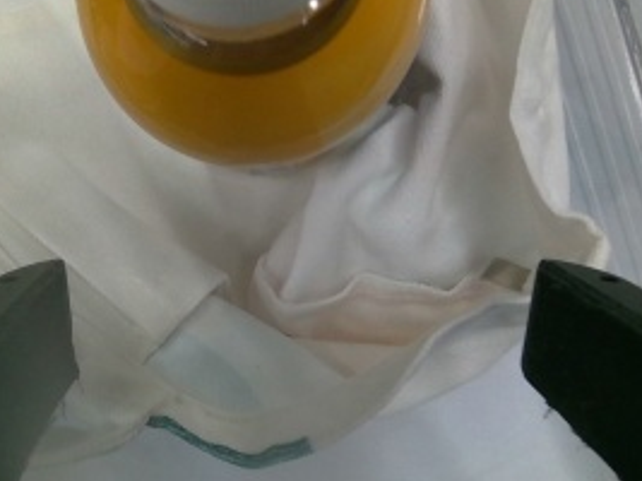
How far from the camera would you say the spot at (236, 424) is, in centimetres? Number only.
13.0

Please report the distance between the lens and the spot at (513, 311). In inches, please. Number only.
6.0

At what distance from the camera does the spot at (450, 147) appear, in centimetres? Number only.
15.6

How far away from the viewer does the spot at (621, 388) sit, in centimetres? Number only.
8.0

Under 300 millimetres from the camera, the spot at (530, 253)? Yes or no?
Yes.

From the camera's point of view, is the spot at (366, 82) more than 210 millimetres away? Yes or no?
No.

